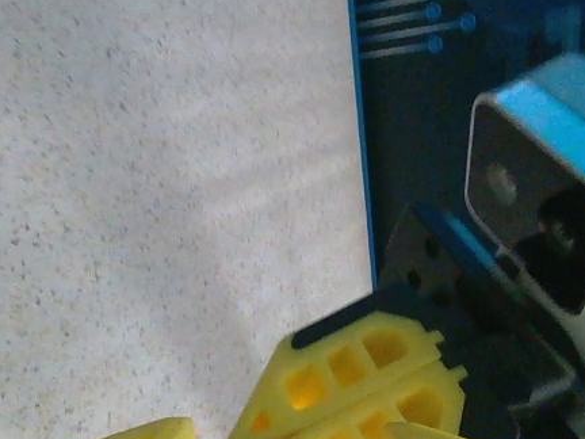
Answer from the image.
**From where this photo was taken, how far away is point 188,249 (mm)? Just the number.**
385

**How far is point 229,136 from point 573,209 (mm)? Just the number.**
351

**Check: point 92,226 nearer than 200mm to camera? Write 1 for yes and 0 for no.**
0

